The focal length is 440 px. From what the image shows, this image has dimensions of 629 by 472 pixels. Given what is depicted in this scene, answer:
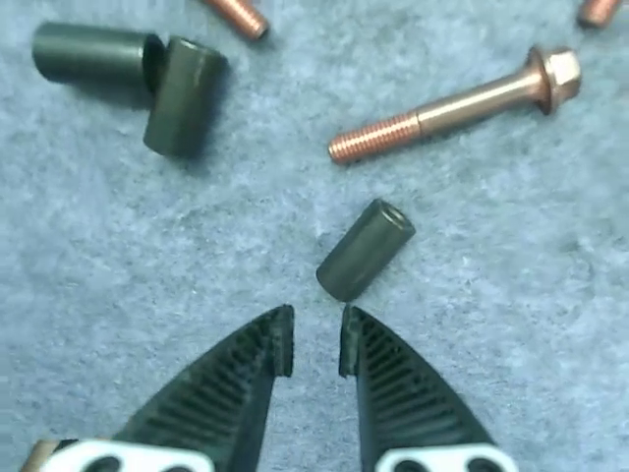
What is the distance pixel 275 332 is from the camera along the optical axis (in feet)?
0.37

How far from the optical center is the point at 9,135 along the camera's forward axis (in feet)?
0.51

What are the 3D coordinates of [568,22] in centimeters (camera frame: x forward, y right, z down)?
(13.0, 7.1, -6.3)

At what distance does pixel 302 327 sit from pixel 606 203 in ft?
0.38

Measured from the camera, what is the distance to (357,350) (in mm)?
112

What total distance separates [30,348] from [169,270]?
0.08 metres

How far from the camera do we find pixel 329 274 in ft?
0.50

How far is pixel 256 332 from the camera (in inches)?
4.43

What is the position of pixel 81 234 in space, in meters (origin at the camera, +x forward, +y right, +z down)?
(0.168, -0.092, -0.001)

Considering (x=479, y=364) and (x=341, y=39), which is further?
(x=479, y=364)

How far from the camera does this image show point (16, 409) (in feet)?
0.66

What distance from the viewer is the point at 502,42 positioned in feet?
0.44

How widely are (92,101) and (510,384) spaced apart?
0.18 m

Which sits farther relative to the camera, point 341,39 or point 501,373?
point 501,373

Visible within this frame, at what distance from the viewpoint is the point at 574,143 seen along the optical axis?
141 millimetres

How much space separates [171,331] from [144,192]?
0.06m

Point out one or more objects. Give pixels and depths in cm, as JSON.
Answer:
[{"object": "dark sleeve", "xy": [366, 249], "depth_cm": 14.6}, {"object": "copper bolt", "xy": [457, 103], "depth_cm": 13.4}]

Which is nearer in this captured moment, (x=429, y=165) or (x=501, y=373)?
(x=429, y=165)
